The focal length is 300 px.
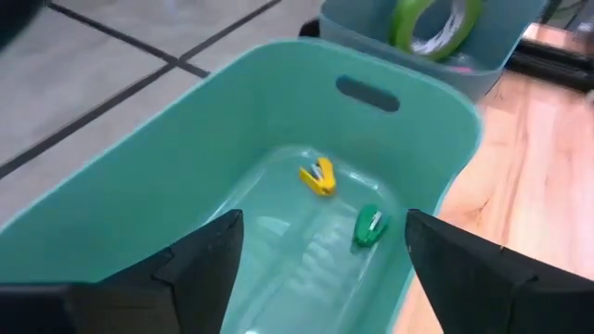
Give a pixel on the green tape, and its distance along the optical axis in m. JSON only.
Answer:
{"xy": [436, 21], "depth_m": 0.436}

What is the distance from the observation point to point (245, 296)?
23.7 cm

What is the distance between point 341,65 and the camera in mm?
256

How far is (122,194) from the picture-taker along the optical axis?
7.50 inches

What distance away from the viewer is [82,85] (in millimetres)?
1721

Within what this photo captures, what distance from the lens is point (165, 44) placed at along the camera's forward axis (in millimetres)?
2011

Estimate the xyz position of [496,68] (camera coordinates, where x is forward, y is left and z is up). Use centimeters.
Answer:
(39.5, -26.2, 13.5)

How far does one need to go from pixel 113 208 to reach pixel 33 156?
1.652 m

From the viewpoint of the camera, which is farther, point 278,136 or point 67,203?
point 278,136

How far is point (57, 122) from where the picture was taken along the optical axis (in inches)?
60.69

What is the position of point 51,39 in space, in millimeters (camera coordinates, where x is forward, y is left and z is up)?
(2027, 1687, 891)

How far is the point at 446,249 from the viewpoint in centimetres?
8.1

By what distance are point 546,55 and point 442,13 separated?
7.16 inches

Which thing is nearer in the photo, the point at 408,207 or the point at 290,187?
the point at 408,207

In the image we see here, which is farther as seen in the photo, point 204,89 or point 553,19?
point 553,19

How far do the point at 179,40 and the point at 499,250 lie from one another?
234.1 centimetres

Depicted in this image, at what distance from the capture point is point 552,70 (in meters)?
0.426

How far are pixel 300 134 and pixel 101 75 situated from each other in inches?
77.14
